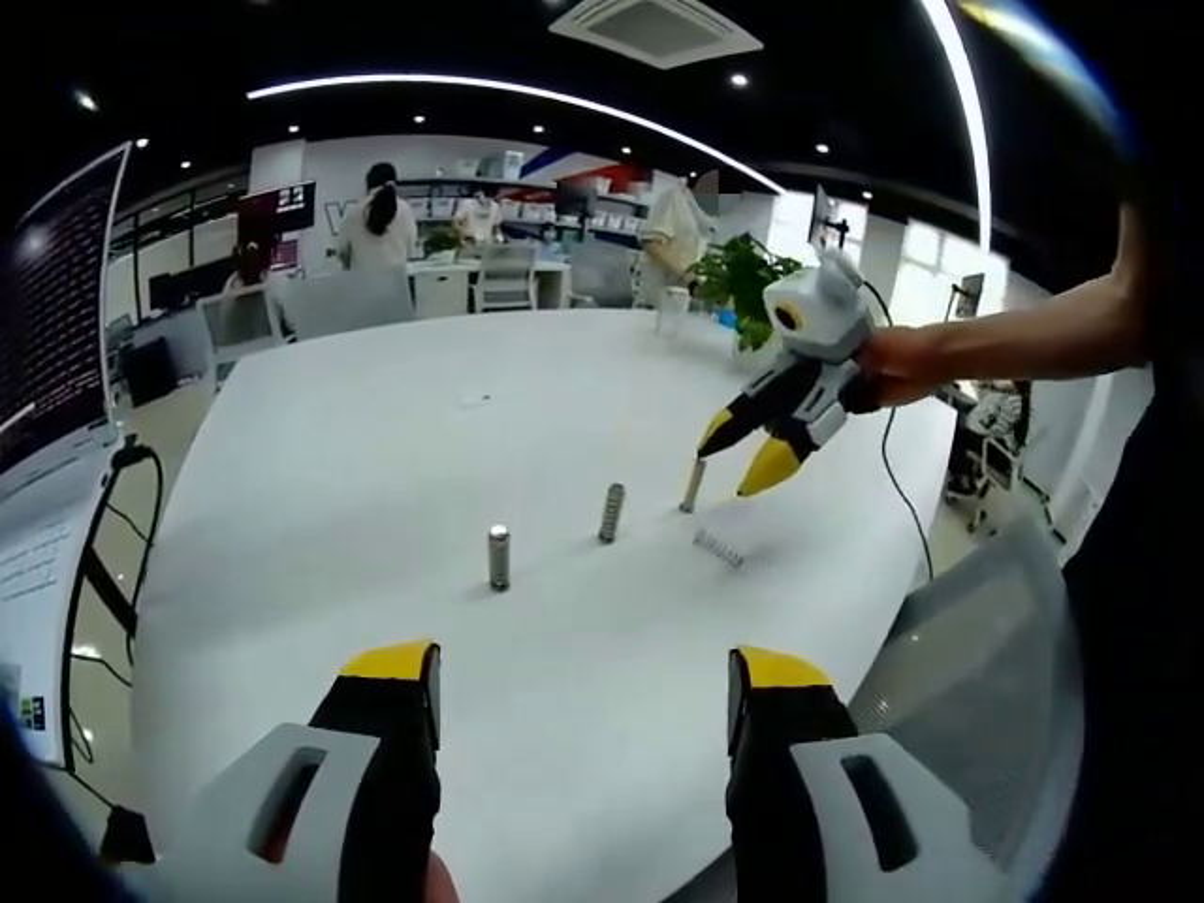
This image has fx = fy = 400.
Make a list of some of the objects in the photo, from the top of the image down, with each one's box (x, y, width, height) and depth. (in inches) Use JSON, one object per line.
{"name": "black computer monitor", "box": [555, 181, 43, 39], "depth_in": 135.5}
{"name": "black computer monitor", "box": [809, 186, 26, 62], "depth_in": 61.8}
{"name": "green potted plant", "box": [423, 228, 40, 33], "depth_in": 115.5}
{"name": "green potted plant", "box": [694, 233, 107, 119], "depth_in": 30.4}
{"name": "white office chair", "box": [472, 243, 66, 69], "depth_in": 110.6}
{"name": "white desk", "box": [406, 260, 166, 58], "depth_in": 118.5}
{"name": "white office chair", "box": [284, 267, 132, 74], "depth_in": 39.5}
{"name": "white desk", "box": [134, 310, 786, 593], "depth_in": 15.6}
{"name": "metal spring", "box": [598, 483, 27, 61], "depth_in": 12.8}
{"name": "metal spring", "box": [487, 525, 23, 66], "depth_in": 10.4}
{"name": "metal spring", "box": [694, 529, 51, 39], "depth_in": 14.5}

